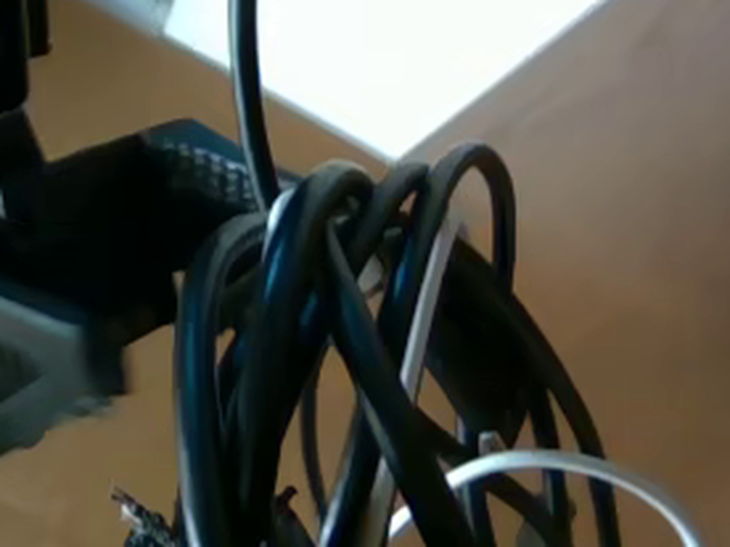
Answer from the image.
distance point (501, 146) to point (125, 130) (m): 0.484
distance camera to point (202, 6) (m): 1.030
camera depth of point (501, 146) (m): 0.828
point (247, 194) or point (519, 196) farther away: point (519, 196)
distance point (247, 194) to point (519, 196) (m): 0.514
closest between point (575, 334) and point (125, 130): point (575, 334)
point (78, 43) depth from viewpoint (m): 1.049
line length point (202, 6) to point (575, 334) (m): 0.685
